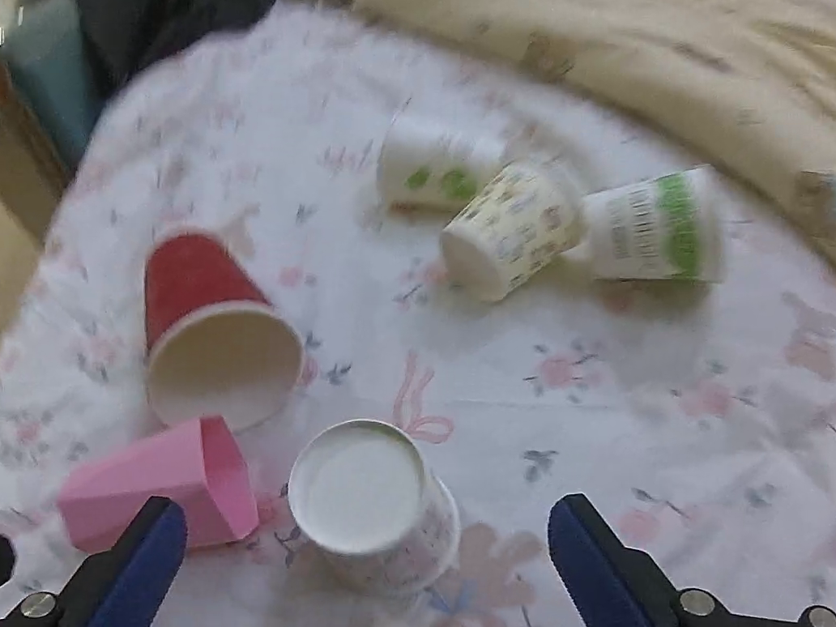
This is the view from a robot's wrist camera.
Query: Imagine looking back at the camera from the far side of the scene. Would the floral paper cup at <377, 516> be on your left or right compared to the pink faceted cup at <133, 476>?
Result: left
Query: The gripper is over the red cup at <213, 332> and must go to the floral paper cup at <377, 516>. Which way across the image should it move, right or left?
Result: right
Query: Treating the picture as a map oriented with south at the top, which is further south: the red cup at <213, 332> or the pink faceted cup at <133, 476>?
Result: the red cup
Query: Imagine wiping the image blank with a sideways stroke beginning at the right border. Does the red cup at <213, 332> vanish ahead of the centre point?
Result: no
